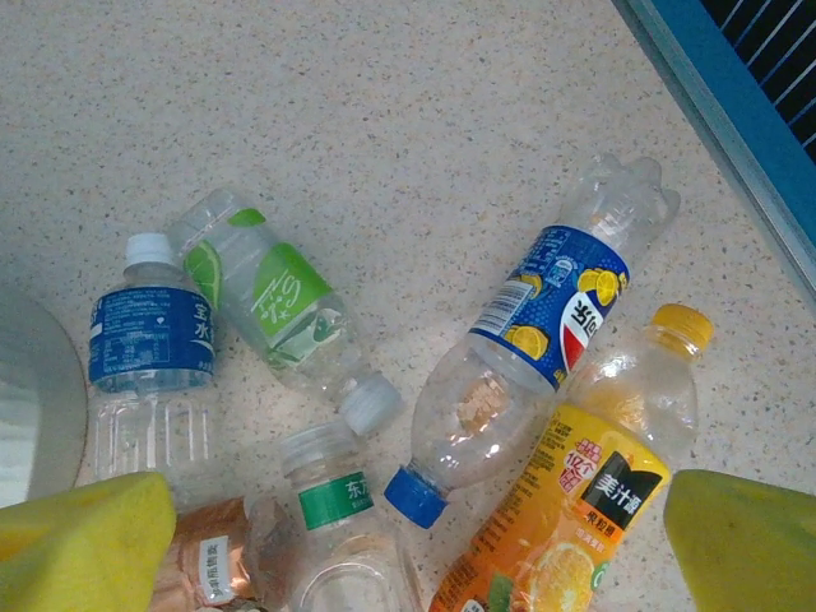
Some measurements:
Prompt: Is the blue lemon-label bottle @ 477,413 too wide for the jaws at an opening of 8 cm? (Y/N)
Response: N.

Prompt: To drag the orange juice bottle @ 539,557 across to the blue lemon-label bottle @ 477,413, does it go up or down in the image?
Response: Up.

